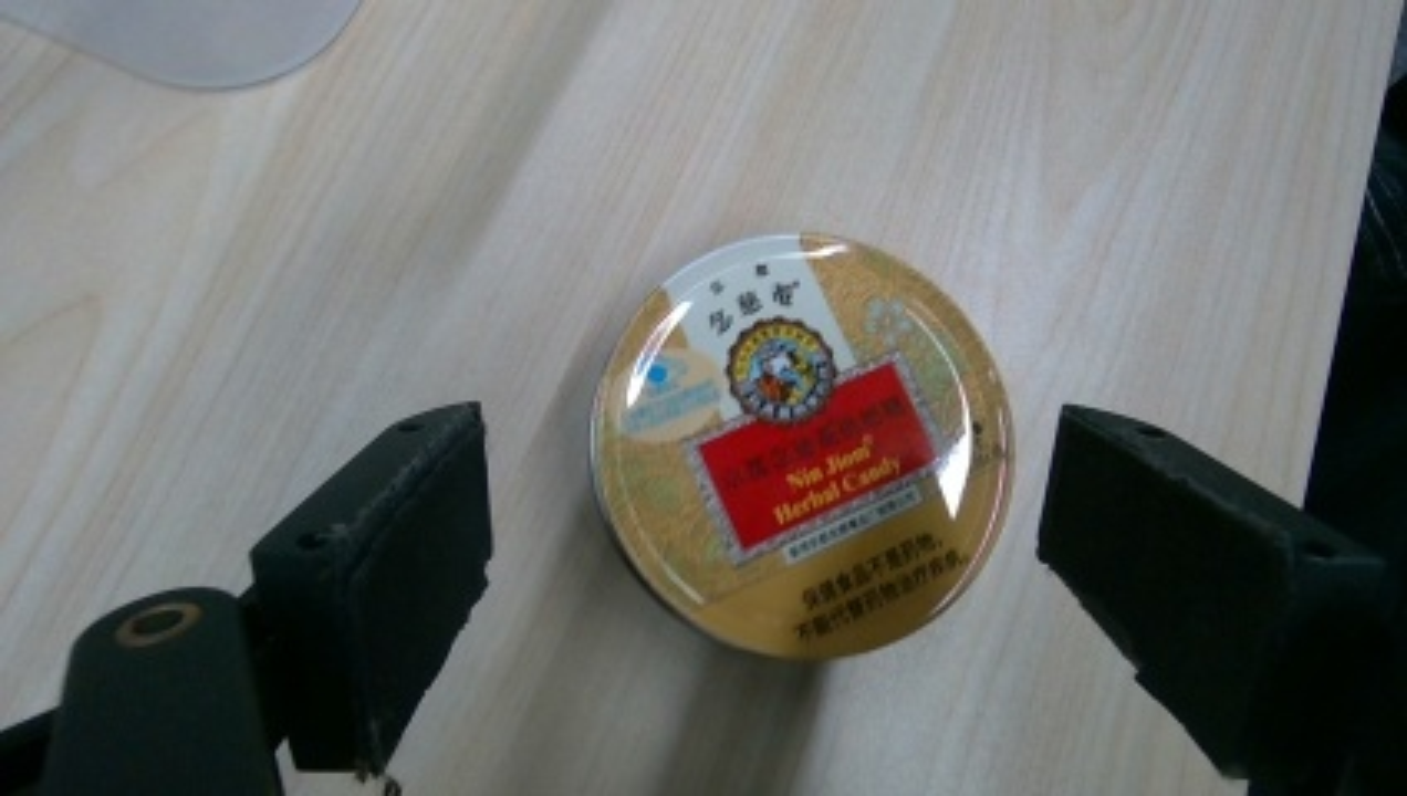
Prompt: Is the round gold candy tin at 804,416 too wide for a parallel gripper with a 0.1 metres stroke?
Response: no

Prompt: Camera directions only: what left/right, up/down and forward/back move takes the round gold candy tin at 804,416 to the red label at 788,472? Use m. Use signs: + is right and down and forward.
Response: [-0.003, +0.009, -0.002]

